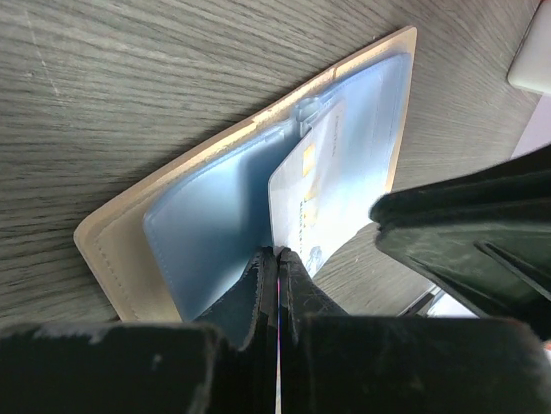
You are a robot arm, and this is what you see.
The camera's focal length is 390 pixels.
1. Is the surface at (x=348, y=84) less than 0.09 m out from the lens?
No.
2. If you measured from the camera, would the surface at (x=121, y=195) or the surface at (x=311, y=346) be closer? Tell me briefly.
The surface at (x=311, y=346).
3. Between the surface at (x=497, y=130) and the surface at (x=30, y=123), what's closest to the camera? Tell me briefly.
Should be the surface at (x=30, y=123).
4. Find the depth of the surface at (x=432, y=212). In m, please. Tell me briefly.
About 0.145 m.
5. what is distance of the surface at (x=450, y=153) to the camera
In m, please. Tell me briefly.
About 0.323 m from the camera.
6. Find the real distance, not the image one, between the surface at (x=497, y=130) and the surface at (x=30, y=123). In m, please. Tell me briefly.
Around 0.473 m, point to point.
